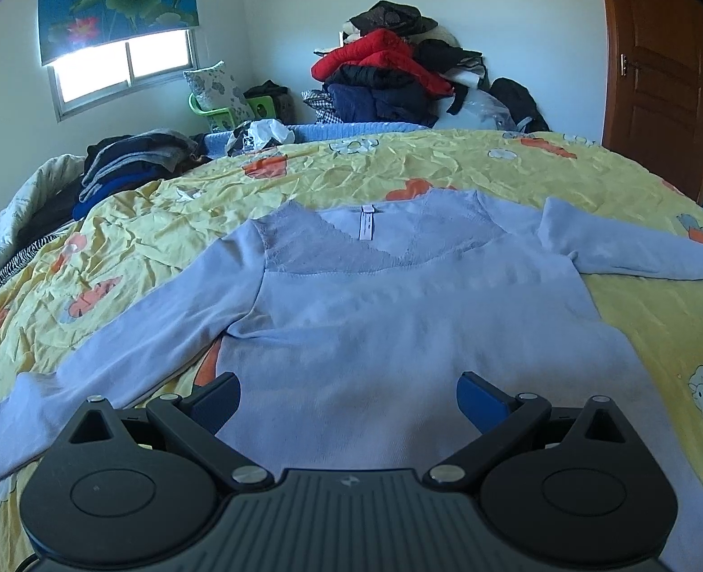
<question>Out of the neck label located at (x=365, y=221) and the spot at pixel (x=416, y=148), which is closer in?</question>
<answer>The neck label located at (x=365, y=221)</answer>
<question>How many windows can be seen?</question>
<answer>One window can be seen.</answer>
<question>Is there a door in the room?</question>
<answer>Yes, there is a brown door at the right.</answer>
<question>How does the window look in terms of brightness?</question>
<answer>The window is very bright and looks washed out to white.</answer>
